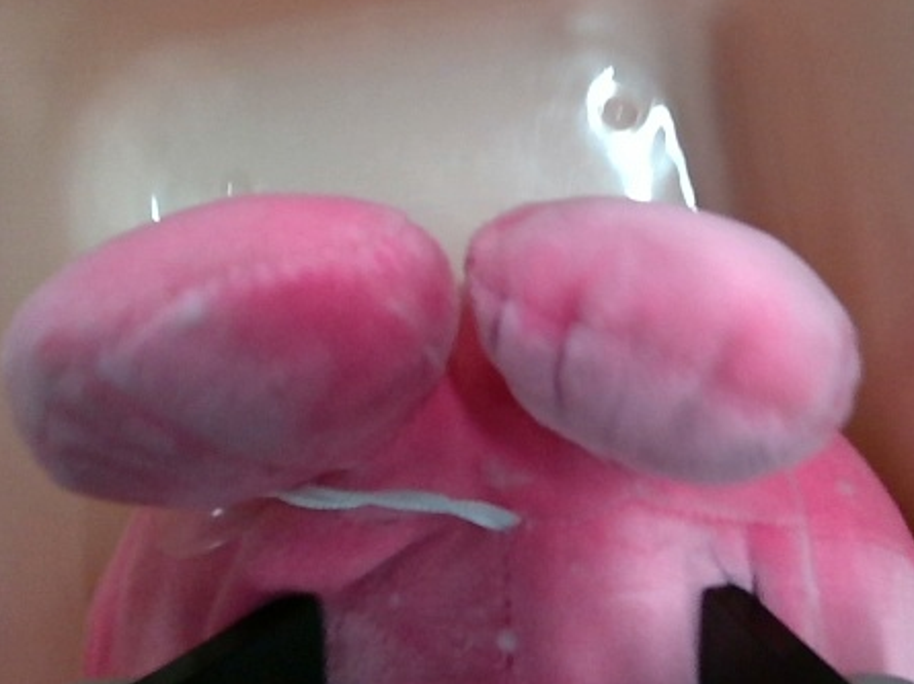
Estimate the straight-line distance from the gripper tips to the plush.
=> 30 millimetres.
